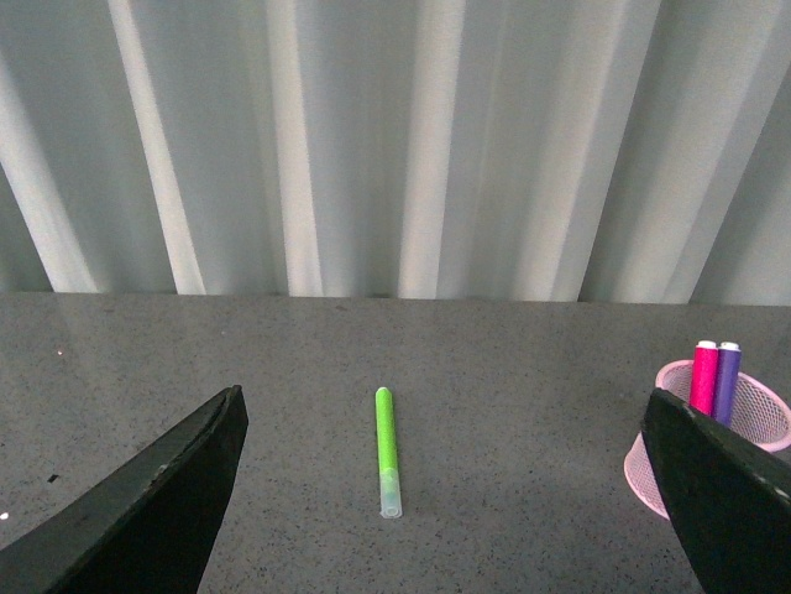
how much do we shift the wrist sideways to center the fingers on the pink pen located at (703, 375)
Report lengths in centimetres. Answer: right by 22.4 centimetres
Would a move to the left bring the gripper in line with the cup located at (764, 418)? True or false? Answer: false
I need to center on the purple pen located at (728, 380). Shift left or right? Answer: right
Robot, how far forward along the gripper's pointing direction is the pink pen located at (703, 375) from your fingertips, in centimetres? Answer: ~21.5 centimetres
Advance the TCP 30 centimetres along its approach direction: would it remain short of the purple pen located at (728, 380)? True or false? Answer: false
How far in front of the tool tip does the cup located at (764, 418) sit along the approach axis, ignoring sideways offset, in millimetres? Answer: ~203 millimetres
